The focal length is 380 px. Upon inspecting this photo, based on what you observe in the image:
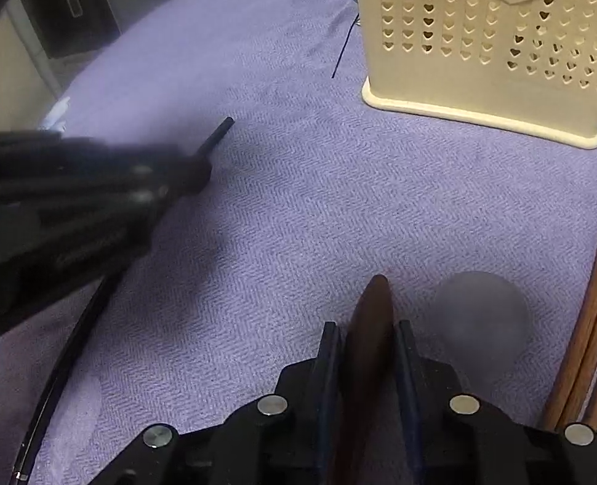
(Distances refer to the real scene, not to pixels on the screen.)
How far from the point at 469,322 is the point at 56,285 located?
5.02 inches

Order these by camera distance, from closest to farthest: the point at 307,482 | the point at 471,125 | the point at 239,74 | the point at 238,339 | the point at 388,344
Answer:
the point at 307,482 → the point at 388,344 → the point at 238,339 → the point at 471,125 → the point at 239,74

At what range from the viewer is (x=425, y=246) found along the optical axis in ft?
0.459

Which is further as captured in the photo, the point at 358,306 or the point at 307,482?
the point at 358,306

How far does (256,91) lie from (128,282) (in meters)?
0.128

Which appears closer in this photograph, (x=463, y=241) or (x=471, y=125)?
(x=463, y=241)

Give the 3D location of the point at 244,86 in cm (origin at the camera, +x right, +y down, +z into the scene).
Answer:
(-3.6, -9.4, 21.7)

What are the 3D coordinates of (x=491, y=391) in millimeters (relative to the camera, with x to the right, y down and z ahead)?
(62, 51, 107)

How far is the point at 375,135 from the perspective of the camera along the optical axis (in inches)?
6.89

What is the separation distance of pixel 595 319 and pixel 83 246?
16.6 centimetres

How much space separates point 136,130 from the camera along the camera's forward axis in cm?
21.9

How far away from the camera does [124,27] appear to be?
732mm

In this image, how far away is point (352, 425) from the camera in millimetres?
106

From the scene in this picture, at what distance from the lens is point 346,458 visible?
103 mm

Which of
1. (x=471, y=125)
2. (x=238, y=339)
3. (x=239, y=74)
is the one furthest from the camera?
(x=239, y=74)

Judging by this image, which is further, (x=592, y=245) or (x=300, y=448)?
(x=592, y=245)

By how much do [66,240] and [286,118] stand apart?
139 mm

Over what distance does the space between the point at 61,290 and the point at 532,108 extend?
0.197 m

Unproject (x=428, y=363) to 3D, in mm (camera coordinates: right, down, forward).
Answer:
(33, 32, 91)

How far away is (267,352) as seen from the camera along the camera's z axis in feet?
0.434

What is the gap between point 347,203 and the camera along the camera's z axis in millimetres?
158

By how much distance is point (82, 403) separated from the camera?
135 mm

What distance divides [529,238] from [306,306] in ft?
0.304
